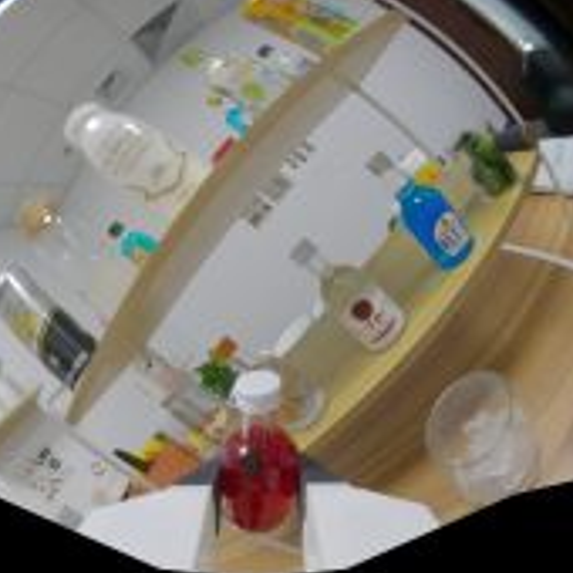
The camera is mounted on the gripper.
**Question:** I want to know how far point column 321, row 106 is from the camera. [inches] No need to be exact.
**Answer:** Maybe 9 in.

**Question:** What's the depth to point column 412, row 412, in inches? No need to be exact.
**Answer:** 13 in, roughly.

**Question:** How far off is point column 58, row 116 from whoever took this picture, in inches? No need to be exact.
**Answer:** It's roughly 46 in from the lens.

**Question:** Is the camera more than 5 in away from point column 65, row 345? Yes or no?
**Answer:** Yes

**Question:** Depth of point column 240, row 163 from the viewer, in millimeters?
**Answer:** It's 158 mm away.

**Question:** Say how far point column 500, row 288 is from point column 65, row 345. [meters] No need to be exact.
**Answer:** ~0.51 m

